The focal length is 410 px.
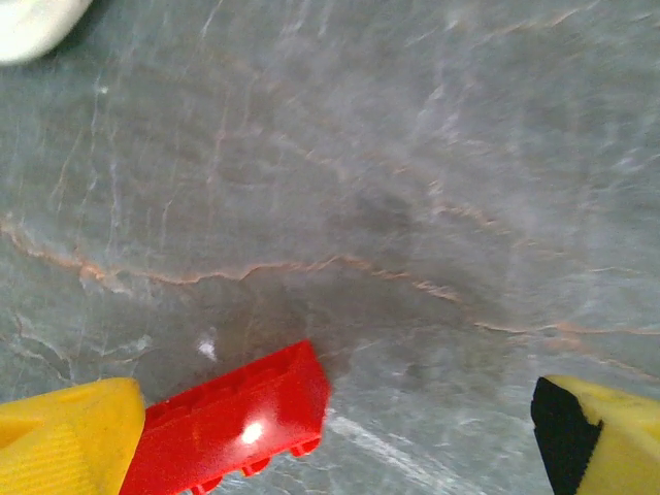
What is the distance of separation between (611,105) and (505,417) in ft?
0.340

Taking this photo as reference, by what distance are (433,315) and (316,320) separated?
39mm

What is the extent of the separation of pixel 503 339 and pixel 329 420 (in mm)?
64

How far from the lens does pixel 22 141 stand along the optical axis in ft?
0.470

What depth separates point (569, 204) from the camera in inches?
4.98

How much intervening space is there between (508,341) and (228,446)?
0.300 ft

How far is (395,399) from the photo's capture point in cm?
13.5

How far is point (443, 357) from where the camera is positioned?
0.133 metres

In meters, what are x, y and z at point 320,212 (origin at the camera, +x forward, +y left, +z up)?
(0.134, 0.002, 0.012)

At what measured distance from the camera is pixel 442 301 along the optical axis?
132mm

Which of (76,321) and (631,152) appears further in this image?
(76,321)

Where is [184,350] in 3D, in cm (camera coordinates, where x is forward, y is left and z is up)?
(14.1, 4.9, -3.6)

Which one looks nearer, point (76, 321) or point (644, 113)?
point (644, 113)

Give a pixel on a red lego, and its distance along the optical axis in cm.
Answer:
[232,427], 11.0 cm

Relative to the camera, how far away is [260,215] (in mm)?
136

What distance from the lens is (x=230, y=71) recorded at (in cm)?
13.5

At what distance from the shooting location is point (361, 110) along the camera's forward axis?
13.1 centimetres
